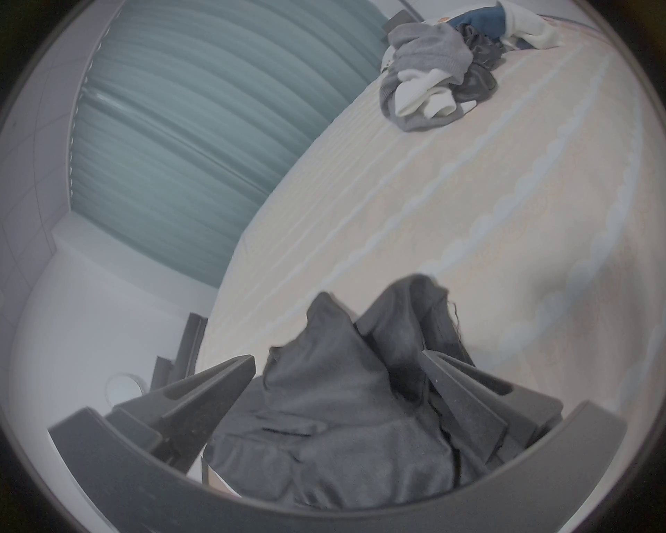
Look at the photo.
Operator: Could you estimate how far the point at column 315, row 142 is from the camera?
(A) 710.7 cm (B) 90.3 cm (C) 357.3 cm (D) 179.6 cm
Robot: (B)
Operator: What's the range from the camera to the point at column 201, row 247?
(A) 114.3 cm (B) 173.5 cm
Robot: (B)
Operator: What's the camera depth reading for the point at column 425, row 231?
(A) 44.4 cm (B) 15.4 cm (C) 31.2 cm (D) 22.0 cm
Robot: (B)
Operator: At what distance from the camera does the point at column 328, row 166 appear?
(A) 47.0 cm (B) 72.0 cm (C) 110.4 cm (D) 30.6 cm
Robot: (A)
